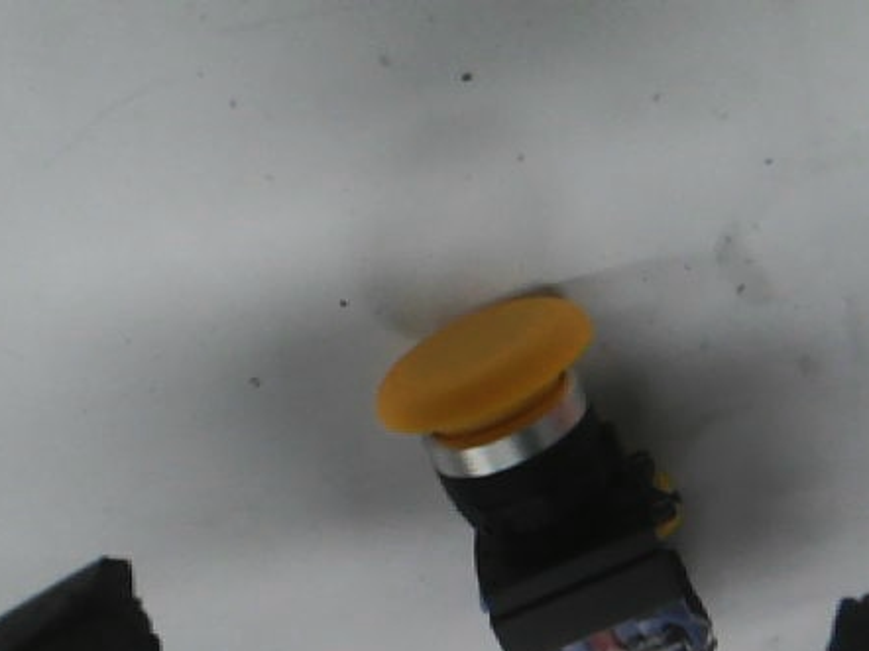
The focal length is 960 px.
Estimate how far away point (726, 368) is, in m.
0.183
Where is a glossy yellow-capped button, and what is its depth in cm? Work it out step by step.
Pixel: (486, 372)
Opposite edges: (379, 410), (592, 330)
Apparent span = √((592 - 379)² + (410 - 330)²) = 228 px
Physical span ≈ 3.7 cm
Depth = focal length × physical span / apparent span = 960 × 3.7 / 228 = 15.6 cm
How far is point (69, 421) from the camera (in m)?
0.181
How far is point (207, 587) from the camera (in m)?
0.193
